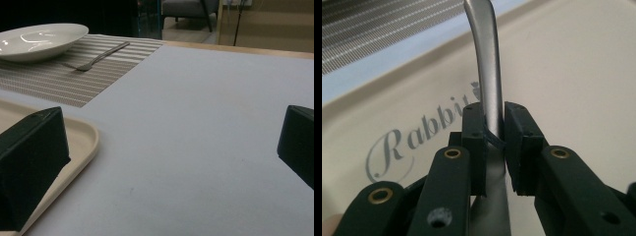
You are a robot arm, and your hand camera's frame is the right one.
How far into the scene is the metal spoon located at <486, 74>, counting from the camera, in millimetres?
about 98mm
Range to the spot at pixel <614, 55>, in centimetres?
about 21.6cm
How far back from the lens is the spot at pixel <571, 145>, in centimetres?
about 16.0cm
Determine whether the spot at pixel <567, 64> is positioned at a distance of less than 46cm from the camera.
yes
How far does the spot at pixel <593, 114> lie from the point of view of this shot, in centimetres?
about 17.7cm
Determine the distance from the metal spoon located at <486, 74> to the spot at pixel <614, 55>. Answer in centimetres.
about 18.3cm
